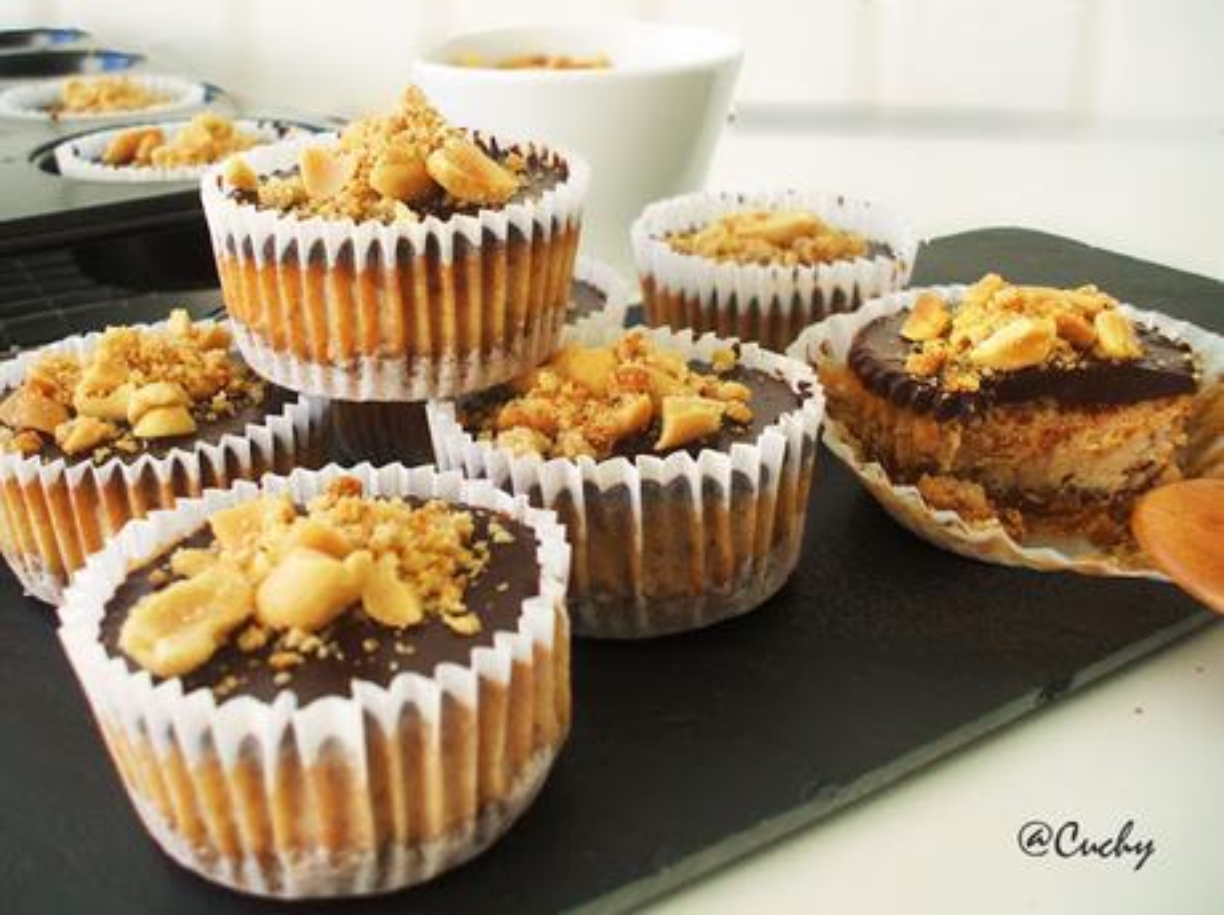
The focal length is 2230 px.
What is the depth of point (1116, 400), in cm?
42.4
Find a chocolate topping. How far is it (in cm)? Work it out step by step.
Position in the image: (357, 629)
Endpoints: (113, 655), (538, 591)
Size in the image = √((538 − 113)² + (655 − 591)²) = 430 px
Actual size ≈ 6.1 cm
Depth = focal length × actual size ÷ size in the image = 2230 × 6.1 ÷ 430 = 31.6 cm
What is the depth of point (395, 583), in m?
0.32
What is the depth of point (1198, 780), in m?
0.35
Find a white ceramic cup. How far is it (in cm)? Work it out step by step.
Position in the image: (600, 107)
Endpoints: (413, 67), (719, 134)
Size in the image = √((719 − 413)² + (134 − 67)²) = 313 px
Actual size ≈ 7.8 cm
Depth = focal length × actual size ÷ size in the image = 2230 × 7.8 ÷ 313 = 55.6 cm
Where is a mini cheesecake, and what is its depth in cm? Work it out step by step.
Position in the image: (328, 674)
Endpoints: (94, 700), (568, 653)
Size in the image = √((568 − 94)² + (700 − 653)²) = 476 px
Actual size ≈ 6.8 cm
Depth = focal length × actual size ÷ size in the image = 2230 × 6.8 ÷ 476 = 31.9 cm
